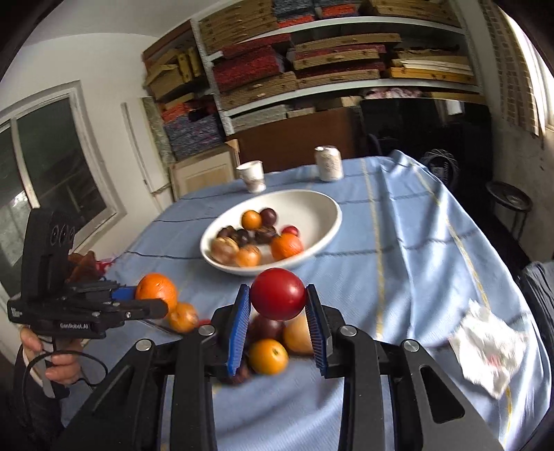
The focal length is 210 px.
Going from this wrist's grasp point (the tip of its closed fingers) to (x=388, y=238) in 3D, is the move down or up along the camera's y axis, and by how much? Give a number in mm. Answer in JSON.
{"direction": "up", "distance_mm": 33}

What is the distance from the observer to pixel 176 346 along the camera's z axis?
70mm

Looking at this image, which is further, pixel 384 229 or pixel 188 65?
pixel 188 65

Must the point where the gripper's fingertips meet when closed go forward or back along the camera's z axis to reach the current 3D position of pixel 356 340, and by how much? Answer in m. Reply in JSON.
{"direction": "back", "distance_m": 0.057}

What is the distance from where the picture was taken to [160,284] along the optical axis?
0.180m

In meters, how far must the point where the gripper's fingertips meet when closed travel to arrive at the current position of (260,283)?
0.018

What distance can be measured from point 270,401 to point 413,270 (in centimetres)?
23.2

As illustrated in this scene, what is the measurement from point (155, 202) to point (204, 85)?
3.544 feet

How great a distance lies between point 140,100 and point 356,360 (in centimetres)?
199.7

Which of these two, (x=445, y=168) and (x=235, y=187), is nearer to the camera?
(x=235, y=187)

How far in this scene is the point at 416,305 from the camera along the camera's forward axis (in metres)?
0.200

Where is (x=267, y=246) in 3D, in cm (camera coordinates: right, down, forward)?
(-1.9, 1.7, 37.3)

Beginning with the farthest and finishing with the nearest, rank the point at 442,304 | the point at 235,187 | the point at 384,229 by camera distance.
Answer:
1. the point at 235,187
2. the point at 384,229
3. the point at 442,304

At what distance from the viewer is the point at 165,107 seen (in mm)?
1413

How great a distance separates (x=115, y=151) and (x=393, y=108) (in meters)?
1.871

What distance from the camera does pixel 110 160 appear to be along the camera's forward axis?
3.624 ft

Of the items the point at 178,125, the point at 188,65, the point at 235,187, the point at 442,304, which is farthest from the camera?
the point at 178,125

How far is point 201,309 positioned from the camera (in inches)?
11.36

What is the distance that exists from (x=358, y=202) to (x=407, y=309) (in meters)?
0.281

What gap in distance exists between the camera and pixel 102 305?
0.122m

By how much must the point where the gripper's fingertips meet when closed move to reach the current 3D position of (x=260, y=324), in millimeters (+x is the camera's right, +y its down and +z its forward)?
(-20, 55, 81)

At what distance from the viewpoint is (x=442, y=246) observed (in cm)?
24.8

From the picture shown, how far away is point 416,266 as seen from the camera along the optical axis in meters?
0.242

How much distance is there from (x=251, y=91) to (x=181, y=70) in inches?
27.29

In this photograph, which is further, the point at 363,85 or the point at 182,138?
the point at 182,138

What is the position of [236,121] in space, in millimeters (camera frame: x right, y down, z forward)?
(-304, -828, 1361)

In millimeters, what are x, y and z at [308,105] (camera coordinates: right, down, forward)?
(213, -923, 1289)
